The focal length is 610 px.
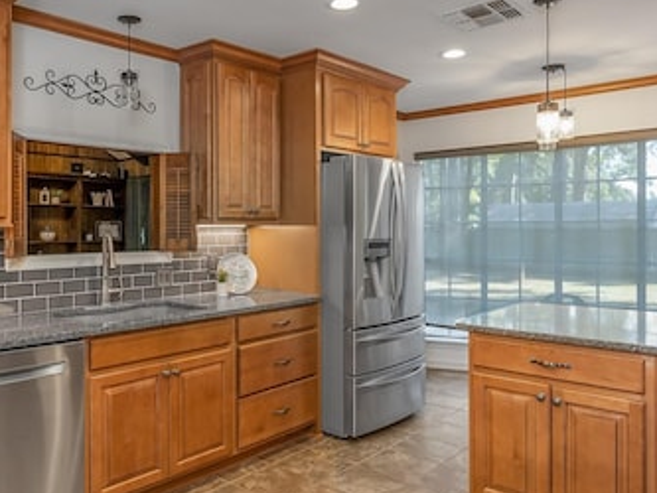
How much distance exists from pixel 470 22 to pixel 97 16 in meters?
2.04

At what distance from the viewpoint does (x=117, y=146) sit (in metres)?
3.34

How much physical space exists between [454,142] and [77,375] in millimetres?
4327

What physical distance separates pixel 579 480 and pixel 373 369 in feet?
5.15

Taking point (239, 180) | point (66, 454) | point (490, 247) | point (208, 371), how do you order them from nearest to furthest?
point (66, 454) → point (208, 371) → point (239, 180) → point (490, 247)

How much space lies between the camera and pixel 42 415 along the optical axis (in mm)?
2379

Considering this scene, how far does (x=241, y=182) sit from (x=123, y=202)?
2.71 feet

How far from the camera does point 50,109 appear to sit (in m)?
3.04

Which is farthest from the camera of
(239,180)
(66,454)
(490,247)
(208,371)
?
(490,247)

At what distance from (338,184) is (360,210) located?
22cm

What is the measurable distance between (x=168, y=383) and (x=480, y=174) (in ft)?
12.6

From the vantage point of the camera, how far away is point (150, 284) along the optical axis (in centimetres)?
367

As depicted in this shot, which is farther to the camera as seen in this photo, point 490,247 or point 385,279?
point 490,247

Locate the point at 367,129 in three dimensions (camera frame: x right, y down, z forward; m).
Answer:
(0.26, -0.85, 4.50)

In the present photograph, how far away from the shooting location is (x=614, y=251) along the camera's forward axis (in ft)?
17.4

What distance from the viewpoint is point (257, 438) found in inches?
140

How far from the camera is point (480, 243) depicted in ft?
19.3

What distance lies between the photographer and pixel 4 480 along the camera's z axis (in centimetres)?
226

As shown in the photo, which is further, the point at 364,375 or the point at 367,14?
the point at 364,375

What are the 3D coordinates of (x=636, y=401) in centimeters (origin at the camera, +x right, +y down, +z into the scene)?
(115, 59, 261)

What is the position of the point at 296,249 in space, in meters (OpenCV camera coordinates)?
(-0.24, 0.02, 4.18)

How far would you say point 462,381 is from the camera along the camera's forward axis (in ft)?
18.4
